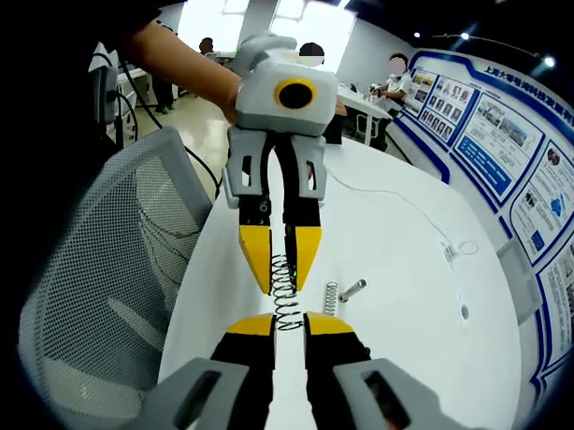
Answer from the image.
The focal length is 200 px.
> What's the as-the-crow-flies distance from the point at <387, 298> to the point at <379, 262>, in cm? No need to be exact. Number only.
8
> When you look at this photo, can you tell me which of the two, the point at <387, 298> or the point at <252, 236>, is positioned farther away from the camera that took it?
point at <387, 298>
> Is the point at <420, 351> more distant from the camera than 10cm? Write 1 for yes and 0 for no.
1
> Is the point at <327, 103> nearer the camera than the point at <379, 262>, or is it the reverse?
point at <327, 103>
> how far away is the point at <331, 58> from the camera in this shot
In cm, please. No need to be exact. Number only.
320
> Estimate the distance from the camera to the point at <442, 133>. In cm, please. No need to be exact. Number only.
212
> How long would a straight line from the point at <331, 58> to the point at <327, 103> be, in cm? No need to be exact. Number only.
462
